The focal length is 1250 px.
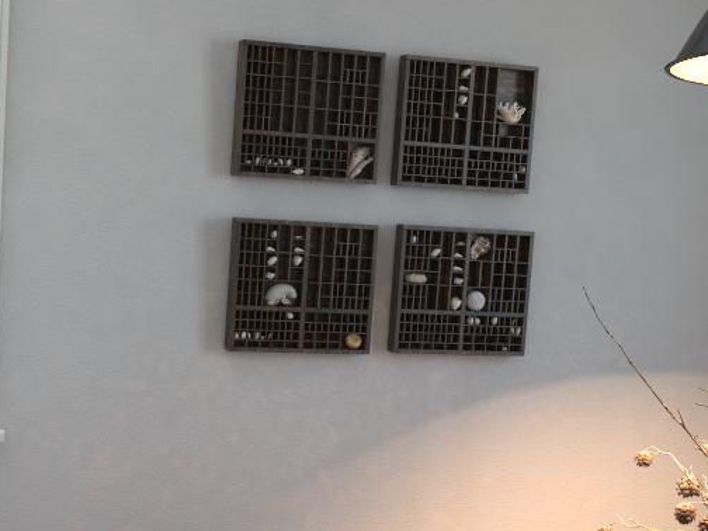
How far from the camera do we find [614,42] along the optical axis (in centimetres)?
434

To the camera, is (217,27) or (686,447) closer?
(217,27)

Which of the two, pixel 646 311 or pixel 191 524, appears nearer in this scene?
pixel 191 524

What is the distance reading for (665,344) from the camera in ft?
14.6

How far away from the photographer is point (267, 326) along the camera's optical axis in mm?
3867

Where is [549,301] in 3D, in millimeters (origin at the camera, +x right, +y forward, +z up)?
(658, 4284, -122)

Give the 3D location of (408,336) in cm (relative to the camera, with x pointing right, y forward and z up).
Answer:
(17, 406, -23)

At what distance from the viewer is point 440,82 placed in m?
4.07

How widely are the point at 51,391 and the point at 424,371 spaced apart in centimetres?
123

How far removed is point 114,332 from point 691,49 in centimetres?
227

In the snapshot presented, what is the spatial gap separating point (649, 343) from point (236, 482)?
5.06ft

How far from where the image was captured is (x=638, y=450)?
4428mm

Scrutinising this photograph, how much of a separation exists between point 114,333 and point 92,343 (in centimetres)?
7

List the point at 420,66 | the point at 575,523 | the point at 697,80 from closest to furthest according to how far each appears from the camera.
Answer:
the point at 697,80
the point at 420,66
the point at 575,523

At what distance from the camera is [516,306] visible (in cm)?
418

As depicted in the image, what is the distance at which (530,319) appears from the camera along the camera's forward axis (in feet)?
14.0

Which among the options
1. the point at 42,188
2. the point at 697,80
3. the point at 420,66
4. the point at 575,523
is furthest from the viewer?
the point at 575,523

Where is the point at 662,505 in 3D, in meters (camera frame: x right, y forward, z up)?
(1.08, 4.47, -0.84)

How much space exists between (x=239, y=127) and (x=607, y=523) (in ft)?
6.20

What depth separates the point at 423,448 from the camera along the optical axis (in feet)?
13.6

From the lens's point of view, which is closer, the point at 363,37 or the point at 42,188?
the point at 42,188

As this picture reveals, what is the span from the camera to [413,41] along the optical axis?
4080 millimetres

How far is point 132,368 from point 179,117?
79 cm
